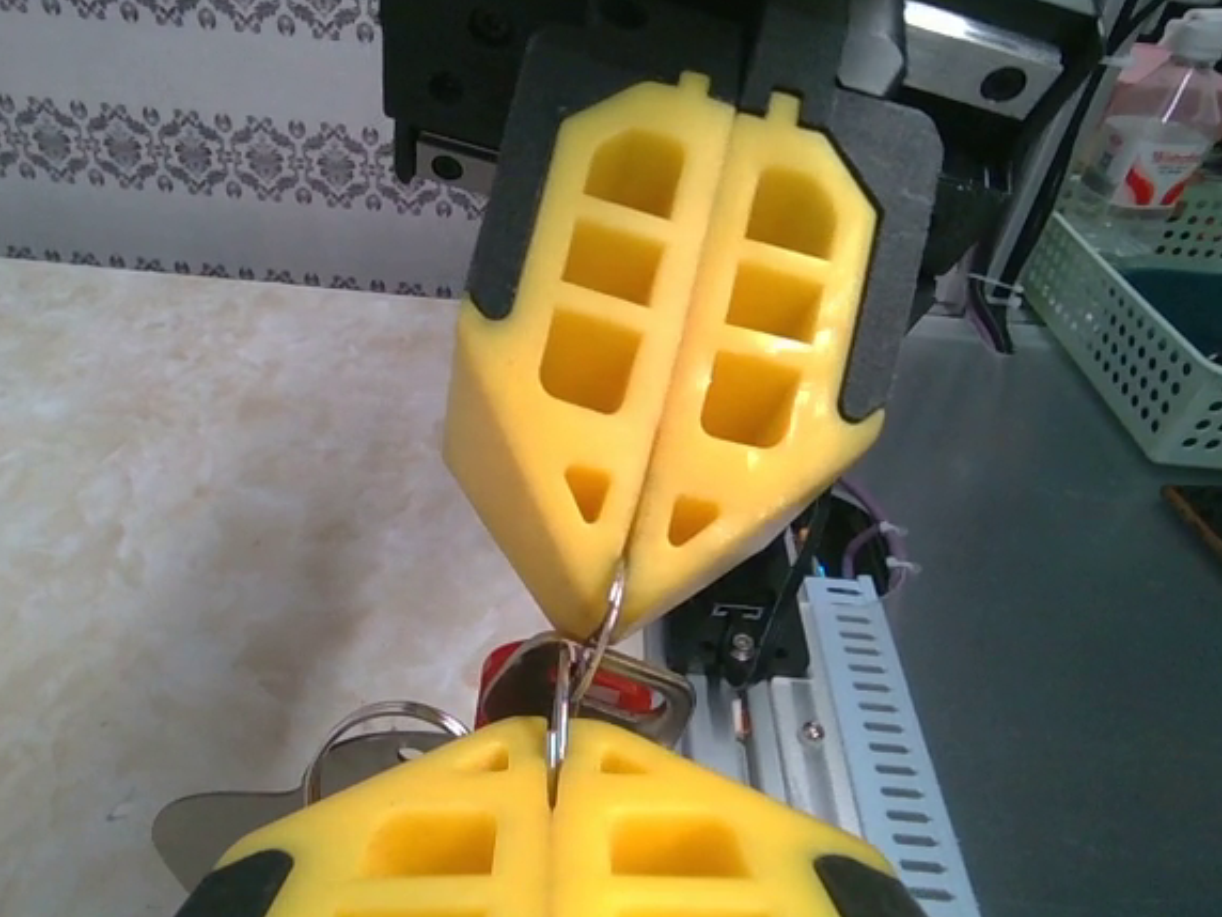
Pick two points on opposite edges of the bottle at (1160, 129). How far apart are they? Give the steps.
True size ≈ 7.2 cm
Edge pixels: (1117, 105), (1206, 155)
Apparent size = √((1206 − 1117)² + (155 − 105)²) = 102 px
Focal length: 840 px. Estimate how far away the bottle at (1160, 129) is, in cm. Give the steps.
Distance from the camera = focal length × true size ÷ apparent size = 840 × 7.2 ÷ 102 = 59.3 cm
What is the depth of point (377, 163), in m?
0.682
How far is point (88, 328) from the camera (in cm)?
60.8
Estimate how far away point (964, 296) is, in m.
0.697
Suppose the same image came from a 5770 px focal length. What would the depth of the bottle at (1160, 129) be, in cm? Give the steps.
Distance from the camera = focal length × true size ÷ apparent size = 5770 × 7.2 ÷ 102 = 407.3 cm
